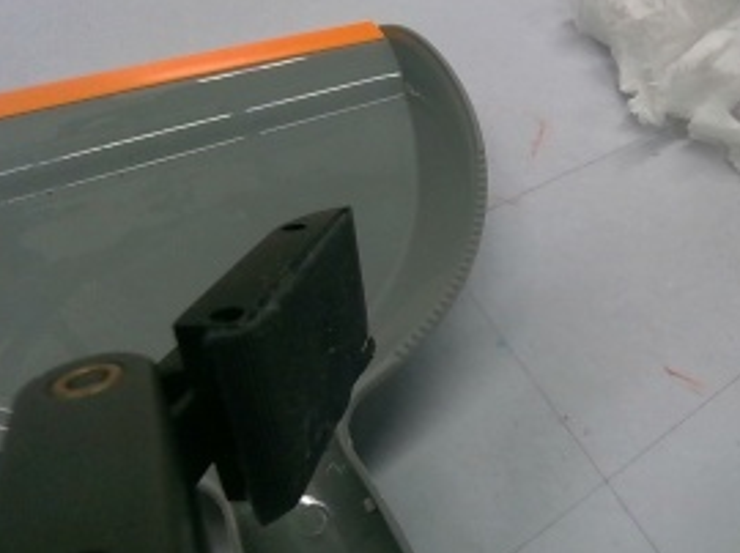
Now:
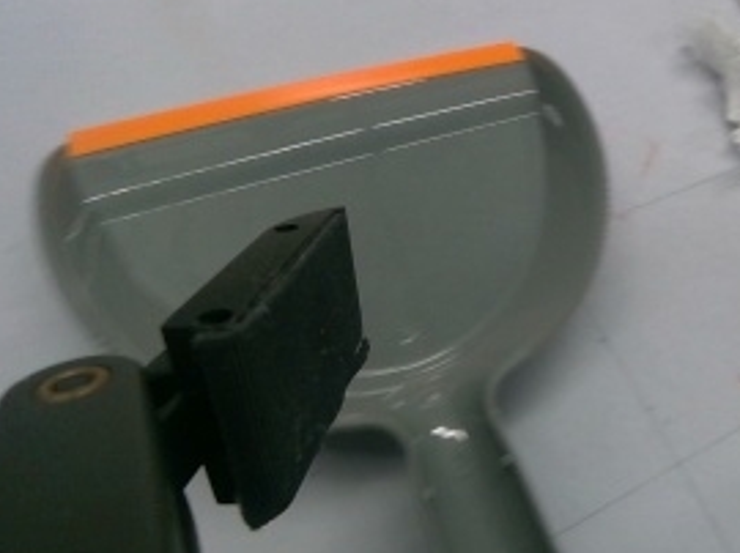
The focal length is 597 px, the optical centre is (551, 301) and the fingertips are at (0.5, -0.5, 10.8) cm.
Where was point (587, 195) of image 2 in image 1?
[466, 178]
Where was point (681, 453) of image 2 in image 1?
[607, 467]
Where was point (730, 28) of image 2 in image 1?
out of view
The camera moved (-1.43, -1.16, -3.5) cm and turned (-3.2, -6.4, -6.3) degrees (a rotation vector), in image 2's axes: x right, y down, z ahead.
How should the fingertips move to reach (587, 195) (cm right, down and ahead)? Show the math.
In image 1: (466, 178)
Lens distortion: small
With the camera's turn undone = (466, 178) rotated by (3.2, 6.4, 6.3) degrees = (548, 139)
Disparity in y = 139 - 195 = -56 px
Pixels from centre = 139 - 301 = -162 px
Depth = (focal length * move down - pixels from centre * move ahead) / disparity = (597 * (-1.16) - (-162) * (-3.5)) / (-56) = (-692.52 - 567) / (-56) = -1259.52 / (-56) = 22.5 cm
Right of the camera = (x - centre x) * depth / focal length = (587 - 551) * 22.5 / 597 = 1.4 cm
Down from the camera = (y - centre y) * depth / focal length = (195 - 301) * 22.5 / 597 = -4.0 cm
From the fingertips = (right, down, depth) - fingertips = (1.4, -4.0, 22.5) - (0.5, -0.5, 10.8) = (0.9, -3.5, 11.7) cm
Would closing now pinch that exact spot? no
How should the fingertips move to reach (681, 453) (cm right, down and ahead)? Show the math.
In image 1: (607, 467)
Lens distortion: small
With the camera's turn undone = (607, 467) rotated by (3.2, 6.4, 6.3) degrees = (657, 443)
Disparity in x = 657 - 681 = -24 px
Pixels from centre = 657 - 551 = 106 px
Depth = (focal length * move right - pixels from centre * move ahead) / disparity = (597 * (-1.43) - 106 * (-3.5)) / (-24) = (-853.71 - (-371)) / (-24) = -482.71 / (-24) = 20.1 cm
Right of the camera = (x - centre x) * depth / focal length = (681 - 551) * 20.1 / 597 = 4.4 cm
Down from the camera = (y - centre y) * depth / focal length = (453 - 301) * 20.1 / 597 = 5.1 cm
From the fingertips = (right, down, depth) - fingertips = (4.4, 5.1, 20.1) - (0.5, -0.5, 10.8) = (3.9, 5.6, 9.3) cm
Would closing now pinch that exact spot? no
